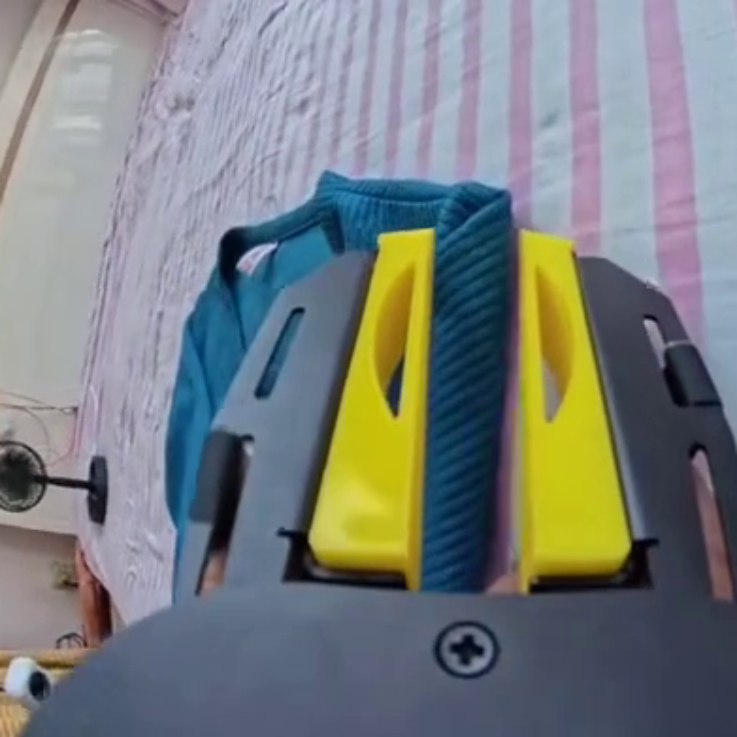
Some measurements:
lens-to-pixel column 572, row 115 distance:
24.1cm
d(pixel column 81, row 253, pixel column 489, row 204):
261.2cm
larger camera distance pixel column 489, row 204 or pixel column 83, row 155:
Pixel column 83, row 155
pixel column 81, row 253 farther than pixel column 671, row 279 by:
219.7cm
